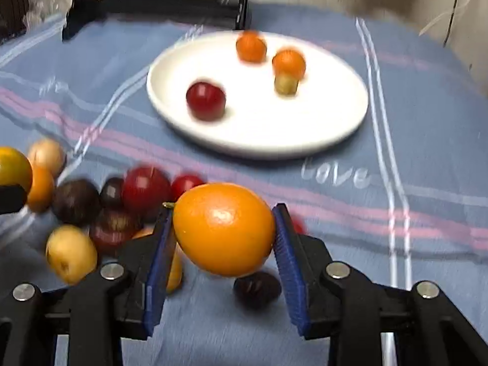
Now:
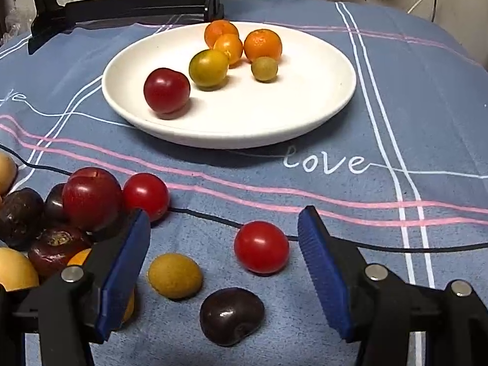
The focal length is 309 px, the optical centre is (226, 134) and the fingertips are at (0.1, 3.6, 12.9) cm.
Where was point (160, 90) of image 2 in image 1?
[201, 100]
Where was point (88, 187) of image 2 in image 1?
[146, 179]
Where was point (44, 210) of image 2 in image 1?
[100, 197]
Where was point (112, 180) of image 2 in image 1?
[163, 174]
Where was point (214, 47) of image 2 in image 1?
[245, 59]
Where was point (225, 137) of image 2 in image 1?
[254, 147]
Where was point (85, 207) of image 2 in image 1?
[142, 196]
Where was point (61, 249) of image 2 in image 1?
[119, 233]
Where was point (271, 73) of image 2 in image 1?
[295, 89]
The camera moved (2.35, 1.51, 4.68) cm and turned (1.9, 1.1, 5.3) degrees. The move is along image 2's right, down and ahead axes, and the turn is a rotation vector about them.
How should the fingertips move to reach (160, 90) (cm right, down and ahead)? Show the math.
In image 1: (201, 100)
Lens distortion: too large to triangulate
Estimated depth ≈ 25.6 cm
Right of the camera = (x − centre x) × depth ÷ focal length = (160 − 226) × 25.6 ÷ 309 = -5.5 cm
Down from the camera = (y − centre y) × depth ÷ focal length = (90 − 134) × 25.6 ÷ 309 = -3.6 cm
Offset = (right, down, depth) − fingertips = (-5.5, -3.6, 25.6) − (0.1, 3.6, 12.9) = (-5.6, -7.2, 12.7) cm
Between the fingers? no
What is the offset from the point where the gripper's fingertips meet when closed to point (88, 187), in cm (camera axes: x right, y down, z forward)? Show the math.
In image 1: (146, 179)
Lens distortion: too large to triangulate
Estimated depth ≈ 16.2 cm
Right of the camera ≈ -7.9 cm
Down from the camera ≈ 3.0 cm
Offset = (right, down, depth) − fingertips = (-7.9, 3.0, 16.2) − (0.1, 3.6, 12.9) = (-8.0, -0.6, 3.3) cm
Between the fingers? no
